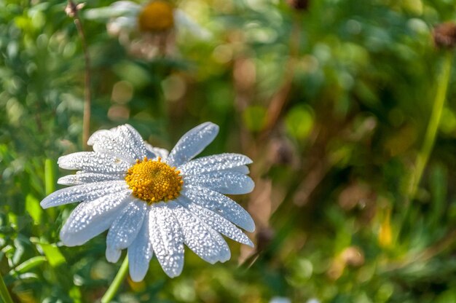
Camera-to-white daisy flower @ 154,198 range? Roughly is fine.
205 mm.
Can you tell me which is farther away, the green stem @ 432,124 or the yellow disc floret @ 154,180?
The green stem.
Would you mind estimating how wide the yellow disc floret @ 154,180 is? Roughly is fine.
12 mm.
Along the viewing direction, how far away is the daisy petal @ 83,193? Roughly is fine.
199 mm.
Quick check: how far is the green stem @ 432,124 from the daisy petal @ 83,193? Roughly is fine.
127 mm.
